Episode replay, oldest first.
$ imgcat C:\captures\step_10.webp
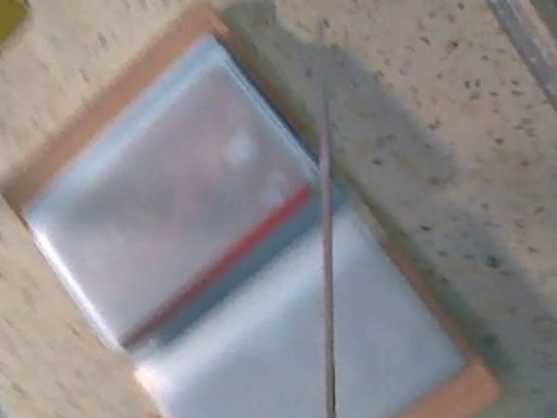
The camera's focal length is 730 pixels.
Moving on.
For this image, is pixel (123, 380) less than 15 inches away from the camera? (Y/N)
Y
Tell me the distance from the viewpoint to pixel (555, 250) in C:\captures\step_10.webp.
Roughly 8.4 inches
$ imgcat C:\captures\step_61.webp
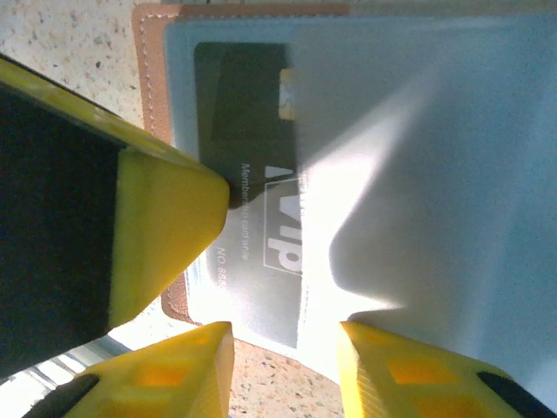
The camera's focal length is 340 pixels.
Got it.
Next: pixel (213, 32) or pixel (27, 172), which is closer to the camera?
Pixel (27, 172)
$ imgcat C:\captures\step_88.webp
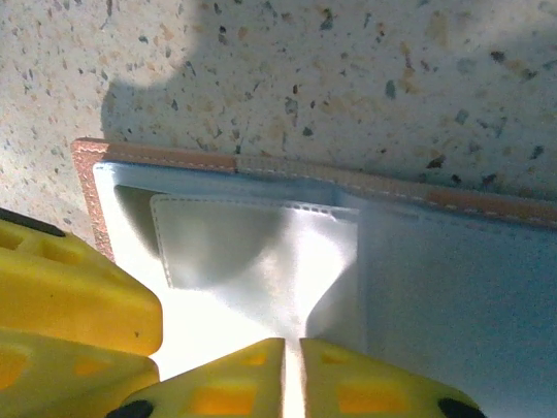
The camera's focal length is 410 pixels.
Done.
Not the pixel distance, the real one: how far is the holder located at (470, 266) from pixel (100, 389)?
Roughly 2.6 inches
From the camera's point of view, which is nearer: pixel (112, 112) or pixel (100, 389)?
Pixel (100, 389)
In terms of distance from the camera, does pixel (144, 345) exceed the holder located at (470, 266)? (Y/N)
Y
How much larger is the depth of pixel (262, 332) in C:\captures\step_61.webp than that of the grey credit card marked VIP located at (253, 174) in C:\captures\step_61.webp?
Roughly 0.9 inches
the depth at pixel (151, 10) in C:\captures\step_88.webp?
Roughly 3.7 inches
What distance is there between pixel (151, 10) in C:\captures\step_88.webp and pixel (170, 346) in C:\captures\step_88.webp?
Roughly 3.8 inches
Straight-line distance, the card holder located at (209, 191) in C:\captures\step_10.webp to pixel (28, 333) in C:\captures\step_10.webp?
Roughly 3.8 inches
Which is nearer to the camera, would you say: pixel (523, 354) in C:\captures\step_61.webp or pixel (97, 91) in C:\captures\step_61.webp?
Pixel (523, 354) in C:\captures\step_61.webp
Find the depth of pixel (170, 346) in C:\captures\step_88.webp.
Roughly 5.1 inches
